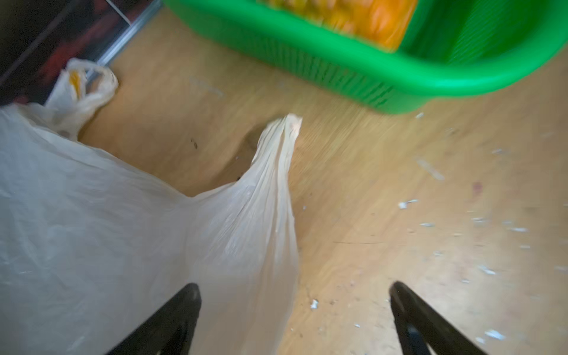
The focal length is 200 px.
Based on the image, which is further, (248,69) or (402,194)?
(248,69)

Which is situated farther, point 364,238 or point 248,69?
point 248,69

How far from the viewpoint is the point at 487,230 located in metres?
0.171

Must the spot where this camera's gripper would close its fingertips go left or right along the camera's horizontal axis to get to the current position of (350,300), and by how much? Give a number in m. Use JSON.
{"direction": "right", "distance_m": 0.052}

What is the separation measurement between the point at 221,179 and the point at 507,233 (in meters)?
0.265

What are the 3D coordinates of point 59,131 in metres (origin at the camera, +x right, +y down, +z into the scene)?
(-0.292, -0.057, 0.251)

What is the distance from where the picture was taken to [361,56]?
0.108 meters

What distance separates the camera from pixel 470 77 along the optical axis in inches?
3.92

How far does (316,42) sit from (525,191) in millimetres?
215

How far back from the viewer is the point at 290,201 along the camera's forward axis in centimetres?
19.7

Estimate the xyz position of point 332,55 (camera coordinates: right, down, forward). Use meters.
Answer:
(0.024, -0.067, 0.114)

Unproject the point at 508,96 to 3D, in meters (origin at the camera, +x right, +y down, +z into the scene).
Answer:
(0.206, -0.074, 0.189)

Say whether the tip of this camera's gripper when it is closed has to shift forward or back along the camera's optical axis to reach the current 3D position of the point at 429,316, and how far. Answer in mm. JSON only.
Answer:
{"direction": "back", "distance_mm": 22}

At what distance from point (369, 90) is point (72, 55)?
380 mm

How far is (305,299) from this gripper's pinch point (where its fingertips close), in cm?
9.9

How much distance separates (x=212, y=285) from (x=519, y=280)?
0.262 meters

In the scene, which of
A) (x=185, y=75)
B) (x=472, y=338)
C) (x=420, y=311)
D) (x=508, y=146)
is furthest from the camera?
(x=185, y=75)

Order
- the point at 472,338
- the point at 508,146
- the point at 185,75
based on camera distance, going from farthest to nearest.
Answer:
the point at 185,75 → the point at 508,146 → the point at 472,338

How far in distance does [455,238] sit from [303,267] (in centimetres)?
13.4

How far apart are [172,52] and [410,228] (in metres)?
0.330

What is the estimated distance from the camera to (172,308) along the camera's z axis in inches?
3.01

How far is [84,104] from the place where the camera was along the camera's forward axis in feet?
0.832

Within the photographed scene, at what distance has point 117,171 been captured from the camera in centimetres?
22.4

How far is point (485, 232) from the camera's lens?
0.171 meters

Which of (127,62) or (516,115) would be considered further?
(127,62)

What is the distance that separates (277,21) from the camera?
118mm

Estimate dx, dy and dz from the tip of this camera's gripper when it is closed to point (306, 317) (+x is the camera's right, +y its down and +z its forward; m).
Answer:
(0.014, 0.064, 0.082)
